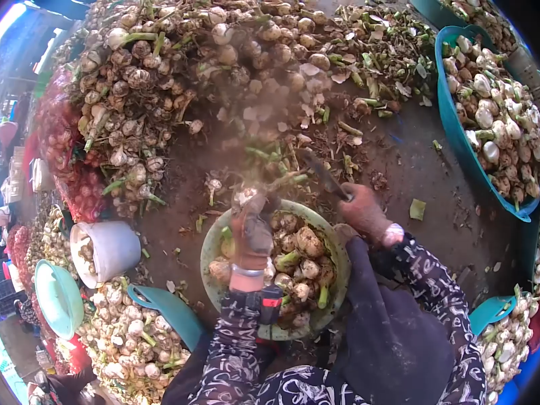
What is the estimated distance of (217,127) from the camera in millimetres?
581

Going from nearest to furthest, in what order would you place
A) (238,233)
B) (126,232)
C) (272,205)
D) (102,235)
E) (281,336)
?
(238,233) < (272,205) < (281,336) < (102,235) < (126,232)

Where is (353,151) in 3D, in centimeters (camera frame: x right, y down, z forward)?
(21.4, -13.2, 49.5)

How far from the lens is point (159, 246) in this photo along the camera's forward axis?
2.217 ft

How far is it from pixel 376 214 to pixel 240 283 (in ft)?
0.856

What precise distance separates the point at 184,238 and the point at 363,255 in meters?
0.565

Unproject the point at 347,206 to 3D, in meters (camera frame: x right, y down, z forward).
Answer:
(0.131, 0.005, 0.335)

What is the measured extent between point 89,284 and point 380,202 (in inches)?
38.94

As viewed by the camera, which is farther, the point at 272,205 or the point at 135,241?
the point at 135,241

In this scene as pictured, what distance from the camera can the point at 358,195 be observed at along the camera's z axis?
1.107 ft

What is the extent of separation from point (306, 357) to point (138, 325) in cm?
54.3

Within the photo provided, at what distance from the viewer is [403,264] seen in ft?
0.943

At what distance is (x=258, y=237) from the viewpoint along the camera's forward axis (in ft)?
1.094

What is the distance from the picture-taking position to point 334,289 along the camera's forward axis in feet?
1.433

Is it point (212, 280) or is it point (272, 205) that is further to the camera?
point (212, 280)

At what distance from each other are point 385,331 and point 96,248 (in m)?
0.754

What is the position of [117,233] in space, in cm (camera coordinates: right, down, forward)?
(-54.5, 10.5, 59.4)

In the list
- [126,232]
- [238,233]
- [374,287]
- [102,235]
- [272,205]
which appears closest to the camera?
[374,287]

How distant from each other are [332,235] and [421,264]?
0.194 metres

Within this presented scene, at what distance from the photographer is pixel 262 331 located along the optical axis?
1.525ft

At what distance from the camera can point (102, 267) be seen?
495 mm

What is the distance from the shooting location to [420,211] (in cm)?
44.8

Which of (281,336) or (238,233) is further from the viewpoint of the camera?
(281,336)
